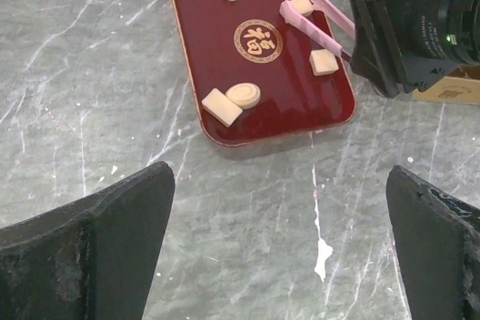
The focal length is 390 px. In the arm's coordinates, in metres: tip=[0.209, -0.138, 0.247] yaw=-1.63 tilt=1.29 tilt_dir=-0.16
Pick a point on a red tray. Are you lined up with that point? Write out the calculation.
Red tray: pixel (307, 104)
Going straight down, the gripper lands at: (201, 234)
Offset right in the picture: about 0.101 m
Offset up in the picture: about 0.142 m
Picture right, in the arm's axes = (cos(yaw), sin(yaw)) = (cos(-1.63), sin(-1.63)) = (-0.059, -0.998)
Picture up, in the arm's axes = (-sin(yaw), cos(yaw)) = (0.998, -0.059)
Move = offset right * picture right + offset up * picture up = 0.101 * (-0.059, -0.998) + 0.142 * (0.998, -0.059) = (0.136, -0.109) m
Target = tip + move = (0.209, -0.138) + (0.136, -0.109) = (0.345, -0.247) m
Distance to move = sqrt(0.136^2 + (-0.109)^2) = 0.174 m
Lined up (within 0.02 m)? 0.174 >= 0.02, so no
